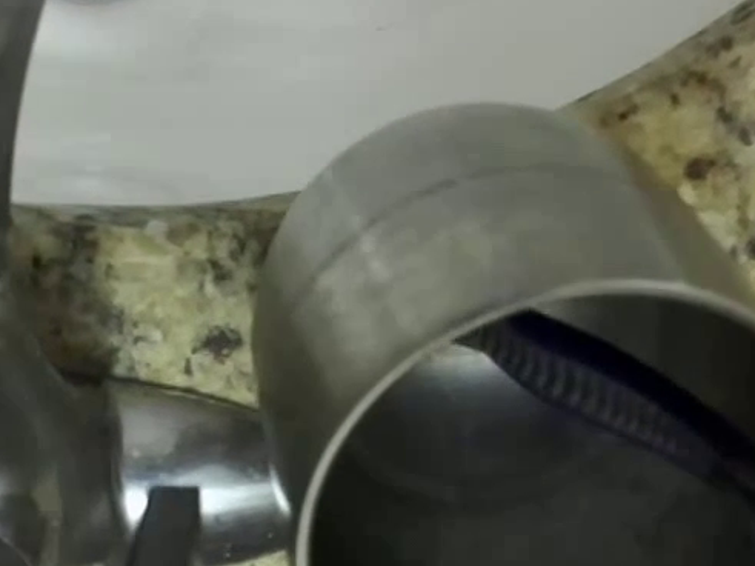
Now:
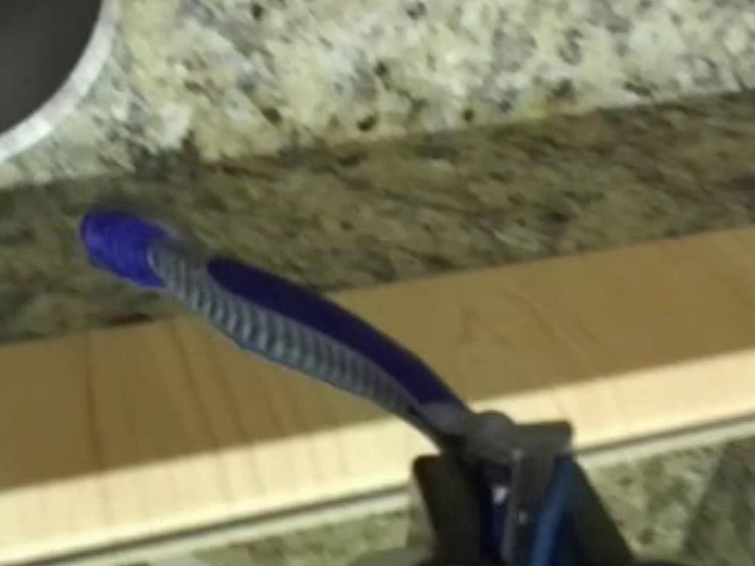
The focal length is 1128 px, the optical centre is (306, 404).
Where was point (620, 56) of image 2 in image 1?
out of view
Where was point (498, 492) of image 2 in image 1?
on the gripper
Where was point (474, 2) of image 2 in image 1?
out of view
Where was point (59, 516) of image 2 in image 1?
out of view
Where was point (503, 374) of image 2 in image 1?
out of view
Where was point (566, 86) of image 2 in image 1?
out of view
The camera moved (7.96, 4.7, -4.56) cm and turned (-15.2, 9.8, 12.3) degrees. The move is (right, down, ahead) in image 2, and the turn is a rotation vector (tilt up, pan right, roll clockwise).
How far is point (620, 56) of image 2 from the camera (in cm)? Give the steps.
Match in image 1: out of view, so can't triangulate
Depth: about 39.6 cm
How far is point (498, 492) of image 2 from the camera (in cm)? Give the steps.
Match in image 1: it moves with the camera, so can't triangulate
Depth: about 15.6 cm
